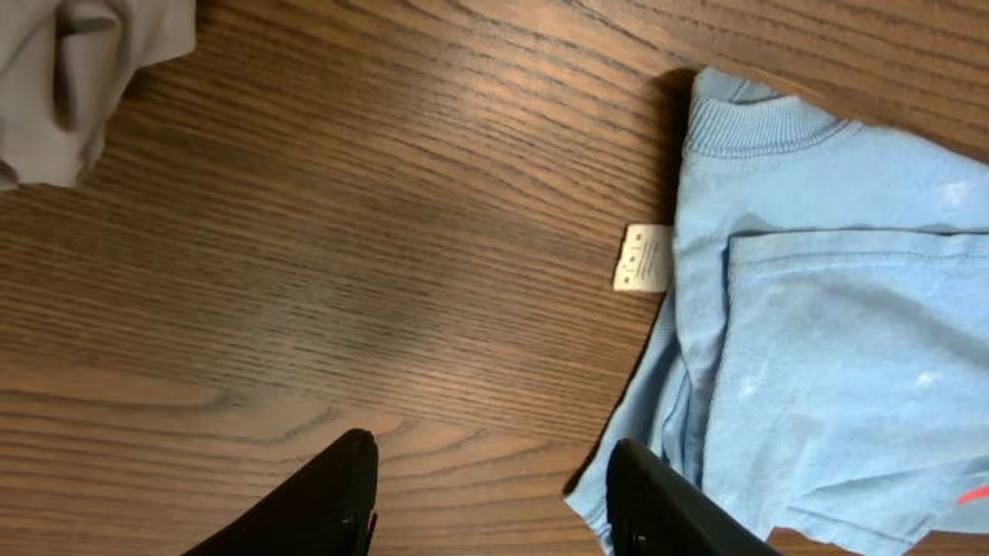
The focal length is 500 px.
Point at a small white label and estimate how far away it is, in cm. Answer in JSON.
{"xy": [643, 271], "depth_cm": 19.2}
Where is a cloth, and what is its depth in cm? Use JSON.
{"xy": [808, 393], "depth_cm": 20.2}
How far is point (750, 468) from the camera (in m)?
0.21
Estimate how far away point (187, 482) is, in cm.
19.9
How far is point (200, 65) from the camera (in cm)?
14.3
